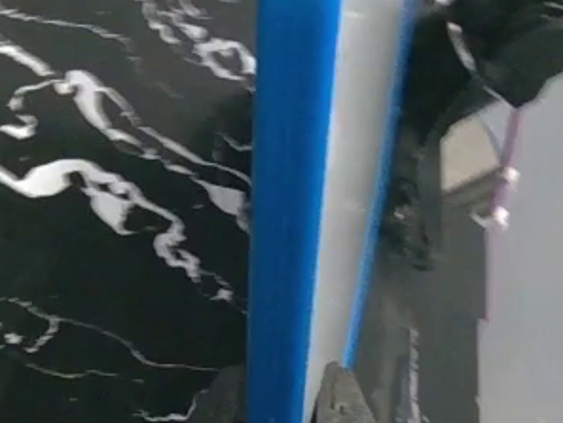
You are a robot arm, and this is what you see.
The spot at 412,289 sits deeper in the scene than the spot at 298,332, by 0.35 meters.
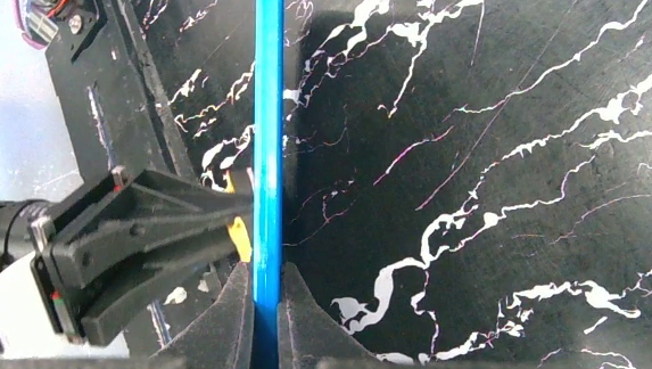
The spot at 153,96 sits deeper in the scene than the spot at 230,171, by 0.06 meters.
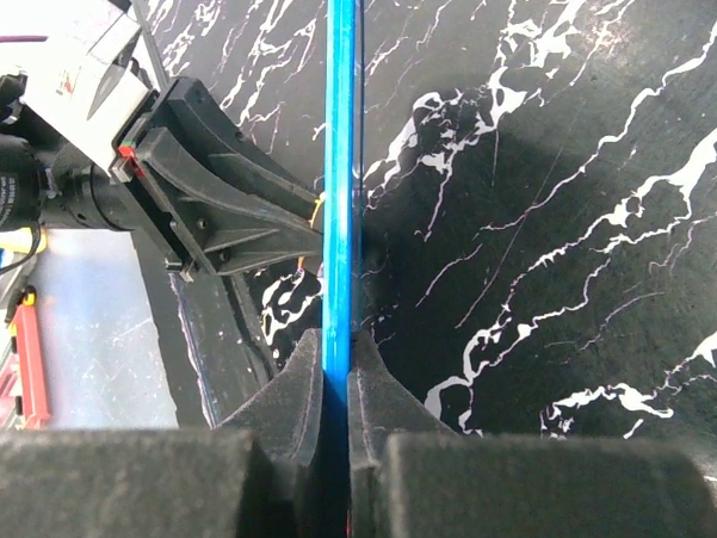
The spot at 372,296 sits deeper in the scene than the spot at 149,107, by 0.05 meters.
